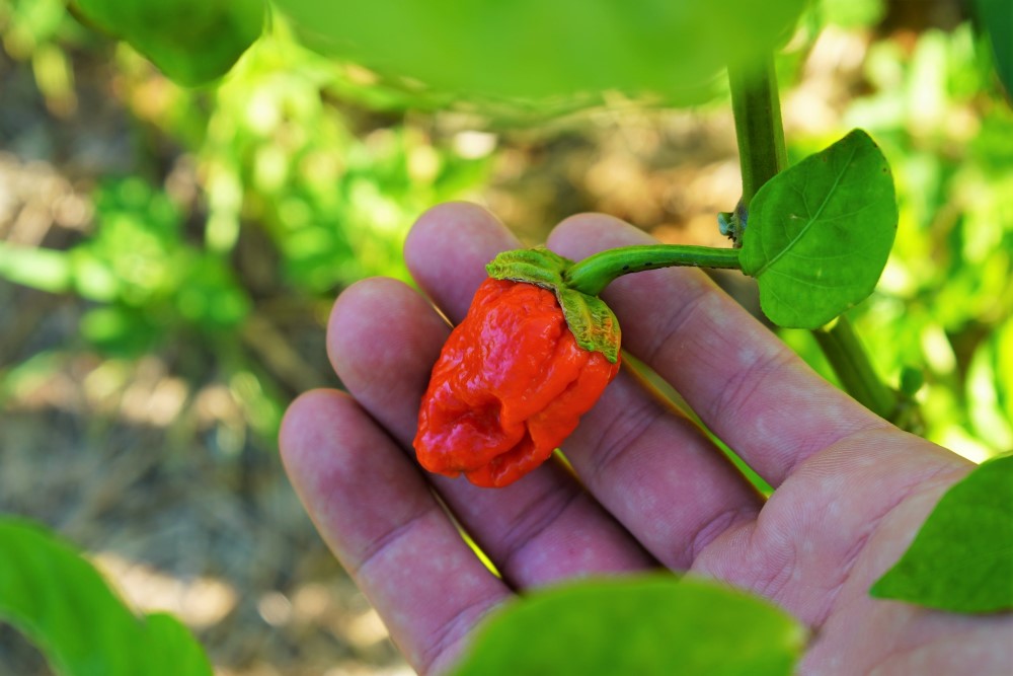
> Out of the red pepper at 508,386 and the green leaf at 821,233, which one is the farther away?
red pepper
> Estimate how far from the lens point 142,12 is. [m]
0.201
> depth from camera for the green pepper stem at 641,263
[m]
0.268
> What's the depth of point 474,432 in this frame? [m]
0.298
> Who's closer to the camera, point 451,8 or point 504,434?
point 451,8
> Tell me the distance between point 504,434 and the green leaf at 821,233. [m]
0.090
